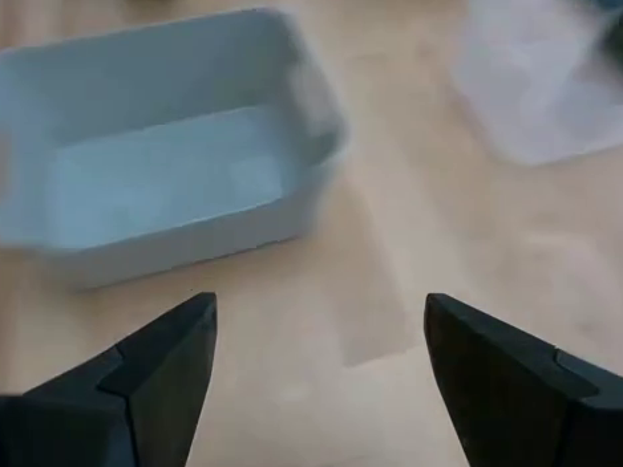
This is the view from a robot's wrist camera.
How far does the camera sit from the surface at (x=505, y=32)? [inches] Answer in JSON.
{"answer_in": 16.0}

The white bin at (x=140, y=139) vs the surface at (x=545, y=392): is the first one nearer the camera? Answer in JSON.
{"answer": false}

The white bin at (x=140, y=139) from the surface at (x=586, y=366), distance? [inches] Answer in JSON.
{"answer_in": 12.4}

